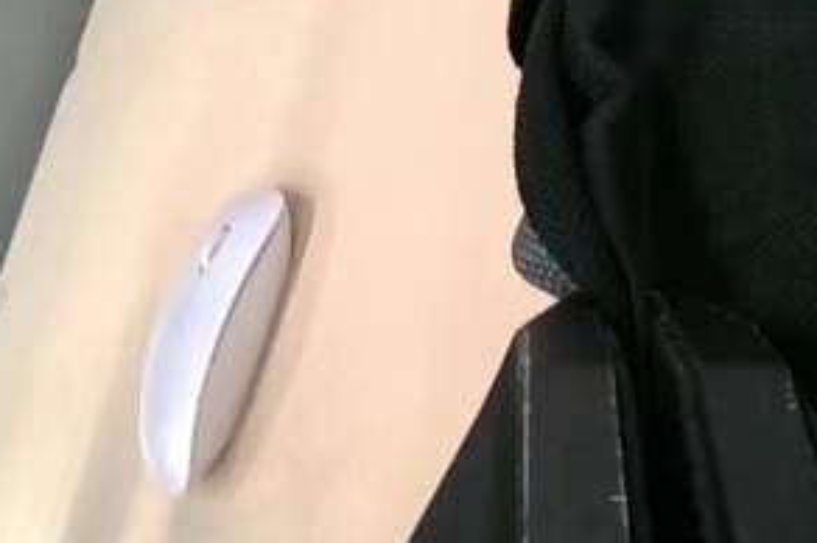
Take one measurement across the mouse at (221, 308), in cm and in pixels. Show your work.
Physical size ≈ 10.0 cm
Endpoints: (157, 479), (265, 191)
Size in pixels = √((265 - 157)² + (479 - 191)²) = 308 px
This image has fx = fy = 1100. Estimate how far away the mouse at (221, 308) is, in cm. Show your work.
Distance from the camera = focal length × physical size / size in pixels = 1100 × 10.0 / 308 = 35.7 cm
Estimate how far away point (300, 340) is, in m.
0.330
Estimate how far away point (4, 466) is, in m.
0.539
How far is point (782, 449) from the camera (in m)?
0.069
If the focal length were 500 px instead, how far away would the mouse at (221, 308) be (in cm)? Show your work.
Distance from the camera = focal length × physical size / size in pixels = 500 × 10.0 / 308 = 16.2 cm
